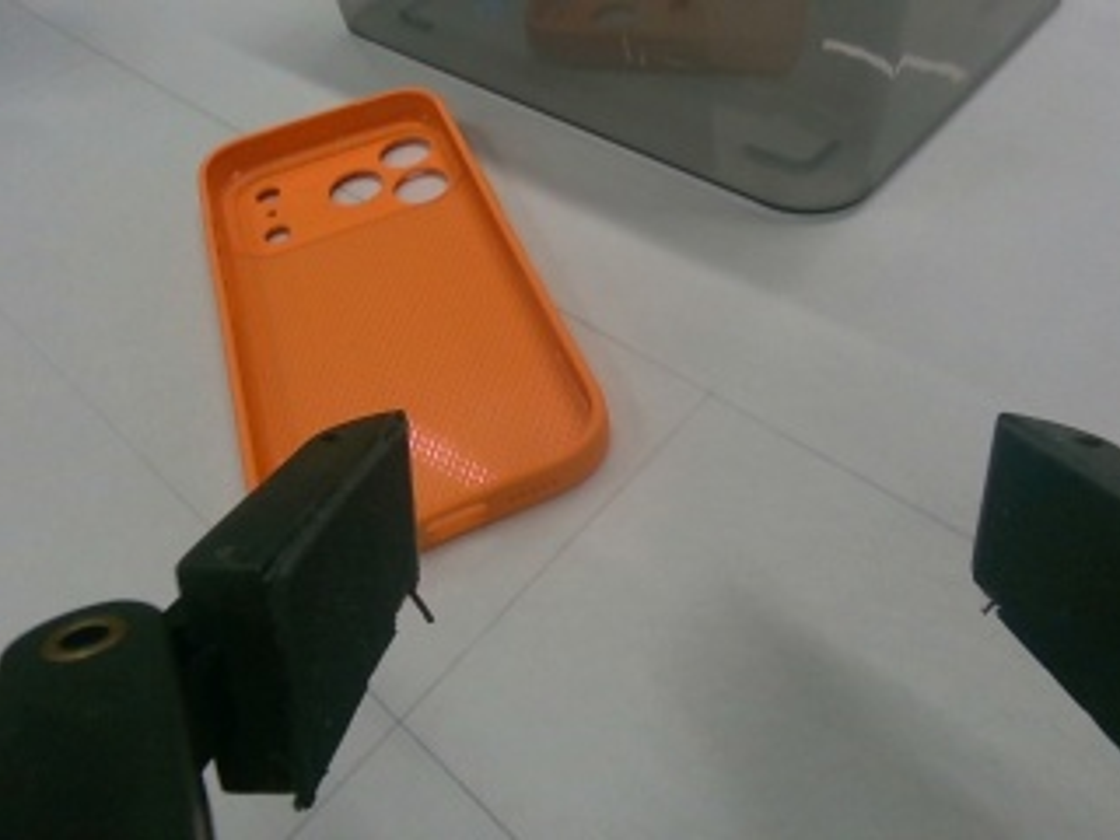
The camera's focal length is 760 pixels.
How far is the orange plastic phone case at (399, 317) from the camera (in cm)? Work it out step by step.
Actual span ≈ 7.7 cm
Opposite edges: (232, 382), (529, 267)
Span in the image = sqrt((529 - 232)^2 + (382 - 267)^2) = 318 px
Distance from the camera = focal length * actual span / span in the image = 760 * 7.7 / 318 = 18.4 cm
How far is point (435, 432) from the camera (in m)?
0.173
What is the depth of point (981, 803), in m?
0.121
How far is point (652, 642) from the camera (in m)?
0.142
